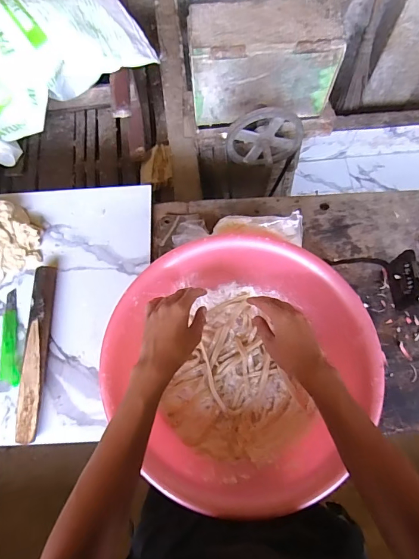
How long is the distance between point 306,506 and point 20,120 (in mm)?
1182

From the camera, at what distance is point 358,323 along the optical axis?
0.585m

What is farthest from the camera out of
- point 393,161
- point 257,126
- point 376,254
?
point 393,161

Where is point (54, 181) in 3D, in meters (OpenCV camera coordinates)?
(-0.518, -0.325, 1.293)

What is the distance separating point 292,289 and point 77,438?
1.477ft

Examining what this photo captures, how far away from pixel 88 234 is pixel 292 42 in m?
0.622

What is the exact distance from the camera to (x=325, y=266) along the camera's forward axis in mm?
611

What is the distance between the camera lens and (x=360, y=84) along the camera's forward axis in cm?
174.3

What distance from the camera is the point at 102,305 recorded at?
71.6 centimetres

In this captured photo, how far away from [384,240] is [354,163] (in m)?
1.192

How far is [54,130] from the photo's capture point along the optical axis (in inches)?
53.66

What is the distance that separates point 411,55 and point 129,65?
1282 millimetres

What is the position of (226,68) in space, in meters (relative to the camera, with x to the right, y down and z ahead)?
(0.040, -0.497, 0.918)

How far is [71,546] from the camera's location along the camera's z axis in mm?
350

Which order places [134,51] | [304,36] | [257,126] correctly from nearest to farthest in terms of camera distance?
[304,36], [257,126], [134,51]

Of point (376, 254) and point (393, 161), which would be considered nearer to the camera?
point (376, 254)

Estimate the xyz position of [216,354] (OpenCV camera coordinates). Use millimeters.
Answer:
(13, 133, 667)

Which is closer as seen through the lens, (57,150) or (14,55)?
(14,55)

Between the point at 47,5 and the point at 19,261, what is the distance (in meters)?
0.754

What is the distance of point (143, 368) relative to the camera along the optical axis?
472mm

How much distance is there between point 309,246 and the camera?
757mm

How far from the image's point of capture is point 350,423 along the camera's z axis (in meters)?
0.445

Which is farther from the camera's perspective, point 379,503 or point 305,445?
point 305,445
